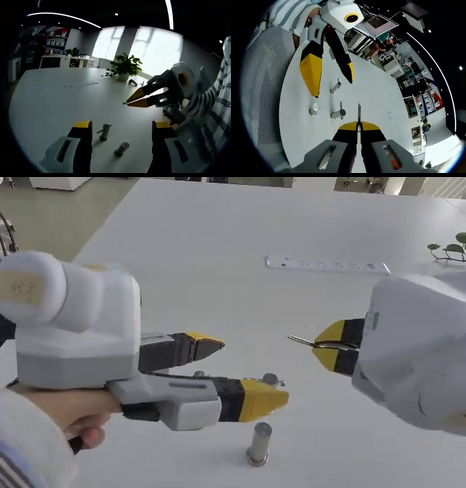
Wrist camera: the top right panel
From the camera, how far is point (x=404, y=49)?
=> 435.8 centimetres
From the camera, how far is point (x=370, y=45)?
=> 207.3 centimetres
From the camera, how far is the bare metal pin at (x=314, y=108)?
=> 15.0 centimetres
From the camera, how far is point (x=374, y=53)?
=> 195.6 centimetres
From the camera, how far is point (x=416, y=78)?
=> 396.9 centimetres
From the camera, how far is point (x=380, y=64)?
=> 348.1 centimetres
